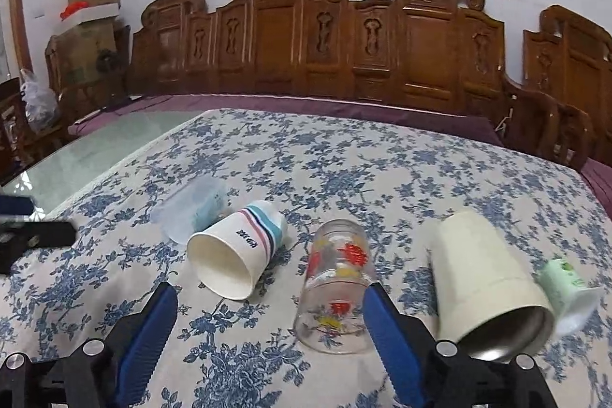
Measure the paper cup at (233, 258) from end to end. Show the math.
Actual size ≈ 9.6 cm
Endpoints: (199, 277), (286, 230)
Size in pixels = √((286 - 199)² + (277 - 230)²) = 99 px
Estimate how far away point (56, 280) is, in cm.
28.8
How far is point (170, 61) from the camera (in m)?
1.565
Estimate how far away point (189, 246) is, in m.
0.257
